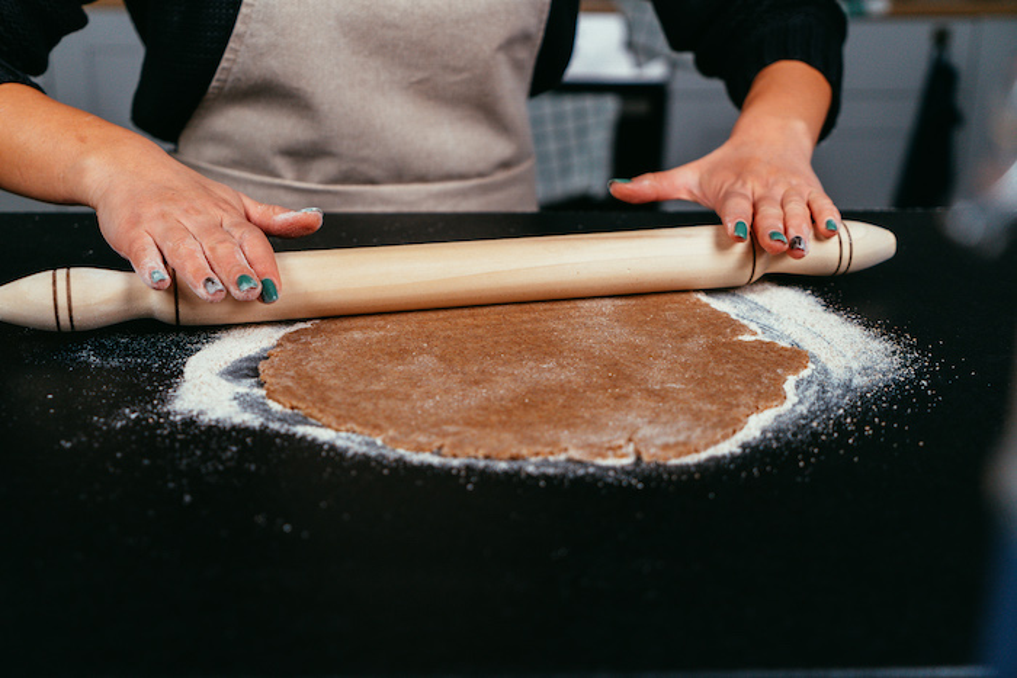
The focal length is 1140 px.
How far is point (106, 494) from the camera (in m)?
0.50
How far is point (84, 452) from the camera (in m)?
0.53
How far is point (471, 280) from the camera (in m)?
0.69
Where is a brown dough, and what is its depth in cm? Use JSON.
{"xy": [535, 379], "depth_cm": 60.6}
